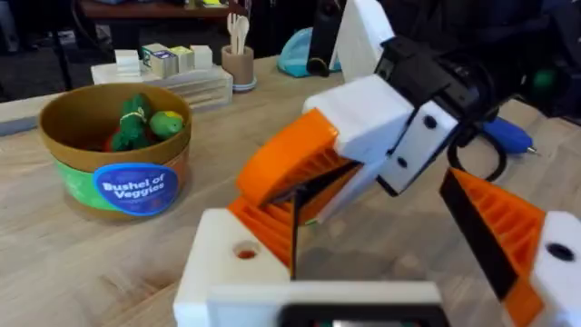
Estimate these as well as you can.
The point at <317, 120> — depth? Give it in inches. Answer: approx. 6.3 in
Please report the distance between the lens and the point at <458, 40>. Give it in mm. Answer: approx. 231 mm
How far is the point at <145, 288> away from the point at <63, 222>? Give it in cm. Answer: approx. 12.1 cm
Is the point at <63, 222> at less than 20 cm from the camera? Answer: no
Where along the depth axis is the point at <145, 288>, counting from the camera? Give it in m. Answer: approx. 0.293 m
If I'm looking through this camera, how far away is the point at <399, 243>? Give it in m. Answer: approx. 0.385 m
